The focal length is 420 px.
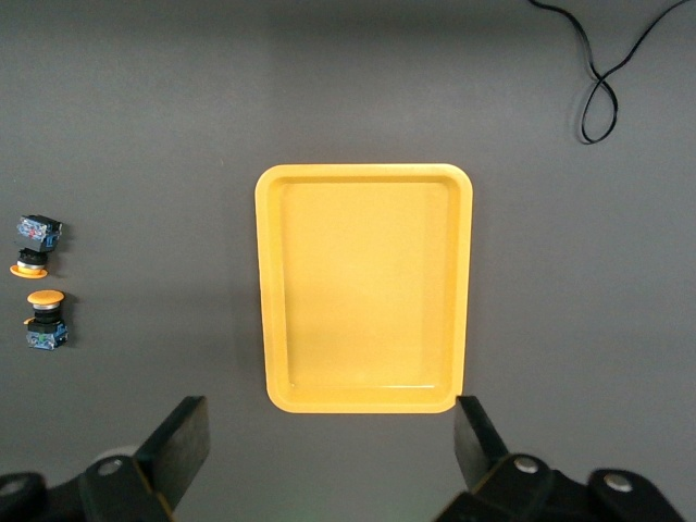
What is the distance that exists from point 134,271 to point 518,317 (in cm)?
52.8

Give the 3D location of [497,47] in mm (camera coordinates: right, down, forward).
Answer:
(175, -258, 500)

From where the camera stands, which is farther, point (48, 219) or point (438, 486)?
point (438, 486)

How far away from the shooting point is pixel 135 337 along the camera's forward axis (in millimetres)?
595

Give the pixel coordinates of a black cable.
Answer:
[604,76]

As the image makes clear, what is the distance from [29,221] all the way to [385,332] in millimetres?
486

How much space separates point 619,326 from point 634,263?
0.089 m

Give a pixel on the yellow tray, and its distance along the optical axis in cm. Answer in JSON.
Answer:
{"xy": [365, 288], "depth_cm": 56.5}

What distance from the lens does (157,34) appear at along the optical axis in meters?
0.507

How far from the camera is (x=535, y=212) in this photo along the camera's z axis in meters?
0.539

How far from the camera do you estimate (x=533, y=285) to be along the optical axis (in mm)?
560

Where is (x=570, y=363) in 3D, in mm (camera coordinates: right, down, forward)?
(306, 141, 583)

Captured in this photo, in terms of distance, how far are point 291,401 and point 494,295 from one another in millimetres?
312

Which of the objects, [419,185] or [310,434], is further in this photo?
[310,434]

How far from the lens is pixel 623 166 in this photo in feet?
1.721

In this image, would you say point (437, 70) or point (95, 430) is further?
point (95, 430)

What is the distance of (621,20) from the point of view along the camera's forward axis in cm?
49.0

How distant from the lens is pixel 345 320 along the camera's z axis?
57.6 centimetres

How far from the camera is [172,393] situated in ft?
2.007
